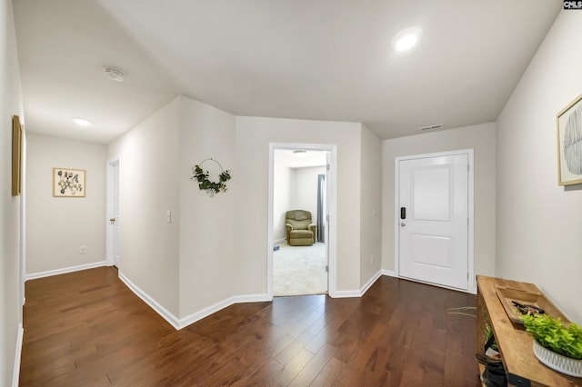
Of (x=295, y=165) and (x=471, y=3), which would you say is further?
(x=295, y=165)

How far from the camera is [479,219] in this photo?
3.08 metres

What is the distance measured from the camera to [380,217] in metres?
3.85

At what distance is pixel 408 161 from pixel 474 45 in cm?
231

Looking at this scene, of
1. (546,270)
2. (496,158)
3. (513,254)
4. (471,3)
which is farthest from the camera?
(496,158)

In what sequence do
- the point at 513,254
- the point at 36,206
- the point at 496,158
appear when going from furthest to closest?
the point at 36,206 > the point at 496,158 > the point at 513,254

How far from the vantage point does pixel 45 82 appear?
2074mm

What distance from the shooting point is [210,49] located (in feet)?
5.11

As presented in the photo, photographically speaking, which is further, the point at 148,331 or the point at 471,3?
the point at 148,331

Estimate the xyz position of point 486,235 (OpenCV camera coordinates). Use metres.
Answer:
(2.70, 0.58, 3.04)

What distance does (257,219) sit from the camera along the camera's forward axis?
287 centimetres

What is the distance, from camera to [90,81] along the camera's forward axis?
2033 mm

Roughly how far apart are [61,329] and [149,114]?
251cm

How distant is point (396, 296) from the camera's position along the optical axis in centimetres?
301

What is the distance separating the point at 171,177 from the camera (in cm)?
236

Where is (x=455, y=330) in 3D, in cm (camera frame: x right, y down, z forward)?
(168, 140, 225)

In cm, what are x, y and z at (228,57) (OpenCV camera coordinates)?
(-47, -102, 165)

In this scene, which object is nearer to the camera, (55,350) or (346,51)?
(346,51)

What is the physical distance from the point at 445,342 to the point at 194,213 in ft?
9.08

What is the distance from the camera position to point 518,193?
6.59 feet

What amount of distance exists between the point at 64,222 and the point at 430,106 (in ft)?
19.9

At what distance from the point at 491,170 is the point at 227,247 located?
3680mm

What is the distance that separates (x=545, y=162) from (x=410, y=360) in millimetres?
1786
